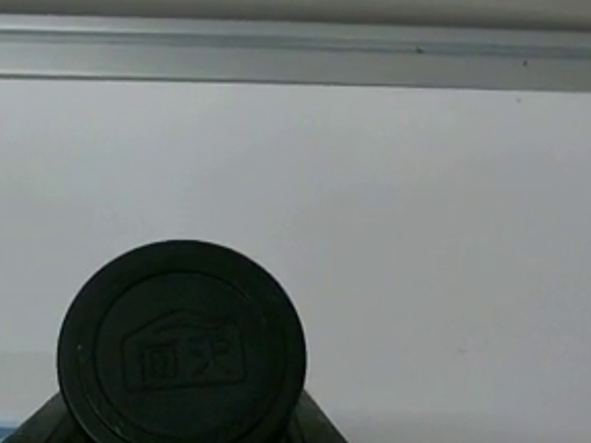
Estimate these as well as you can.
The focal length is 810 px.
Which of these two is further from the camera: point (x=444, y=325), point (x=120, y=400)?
point (x=444, y=325)

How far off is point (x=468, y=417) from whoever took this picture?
approx. 38cm

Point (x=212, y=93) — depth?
approx. 44cm

